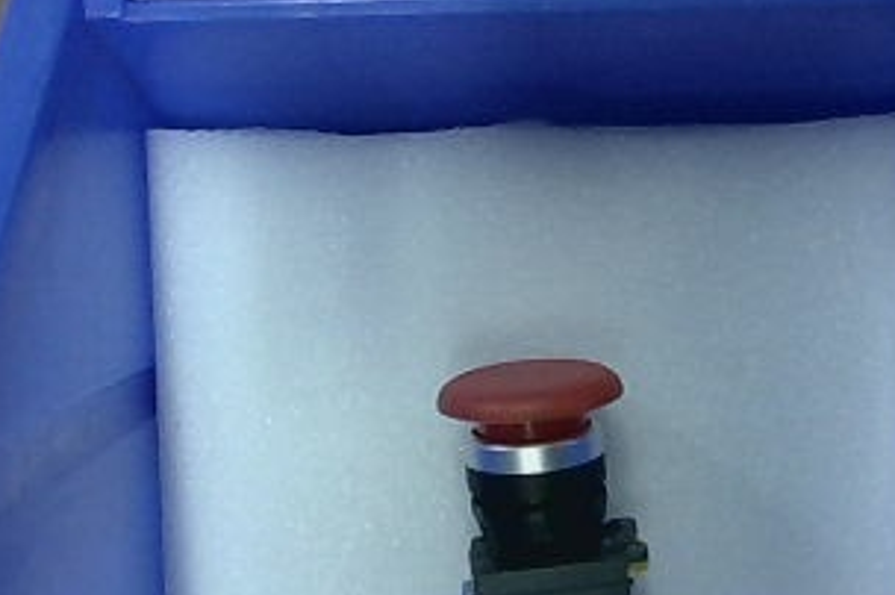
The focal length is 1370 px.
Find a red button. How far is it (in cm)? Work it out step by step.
Location: (522, 402)
Edges: (440, 402), (610, 402)
Size in the image = 610 - 440 = 170 px
True size ≈ 3.5 cm
Depth = focal length * true size / size in the image = 1370 * 3.5 / 170 = 28.2 cm
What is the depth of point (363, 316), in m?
0.305
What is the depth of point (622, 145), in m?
0.301
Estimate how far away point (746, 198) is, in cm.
30.1
